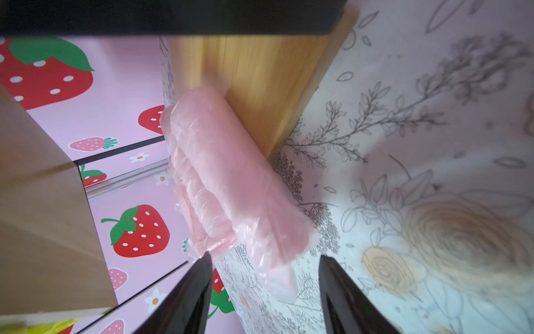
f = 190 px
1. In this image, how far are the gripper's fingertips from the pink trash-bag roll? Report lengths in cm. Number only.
4.8
